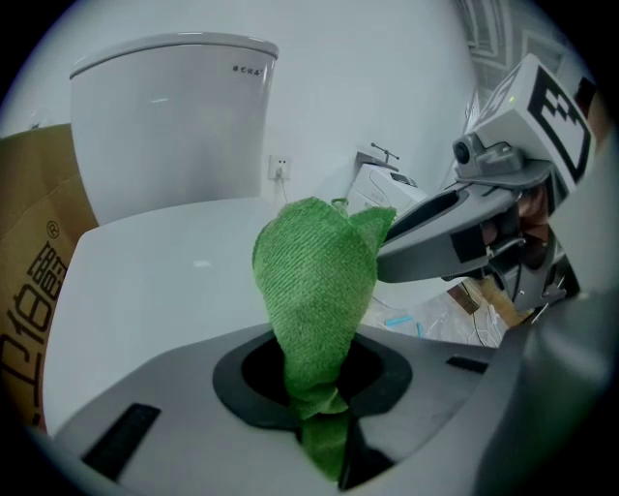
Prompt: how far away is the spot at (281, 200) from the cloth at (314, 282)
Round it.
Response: 58 cm

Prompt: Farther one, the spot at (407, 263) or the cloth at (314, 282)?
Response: the spot at (407, 263)

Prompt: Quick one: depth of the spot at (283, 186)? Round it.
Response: 55 cm

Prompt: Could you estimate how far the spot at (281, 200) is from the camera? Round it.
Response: 58 cm

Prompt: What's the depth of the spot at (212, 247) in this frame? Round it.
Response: 16 cm

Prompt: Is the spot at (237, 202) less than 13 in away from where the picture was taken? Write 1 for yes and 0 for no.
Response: 1

